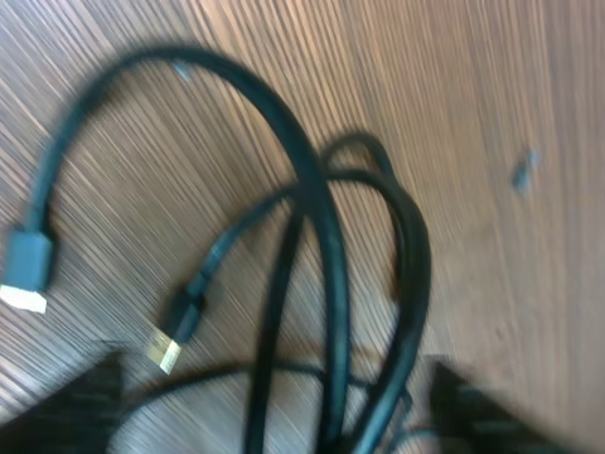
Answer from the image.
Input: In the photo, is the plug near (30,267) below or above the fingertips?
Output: above
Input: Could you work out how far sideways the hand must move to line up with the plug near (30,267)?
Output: left 0.083 m
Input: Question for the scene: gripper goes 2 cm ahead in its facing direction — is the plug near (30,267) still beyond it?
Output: yes
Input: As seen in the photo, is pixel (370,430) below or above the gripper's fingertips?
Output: below
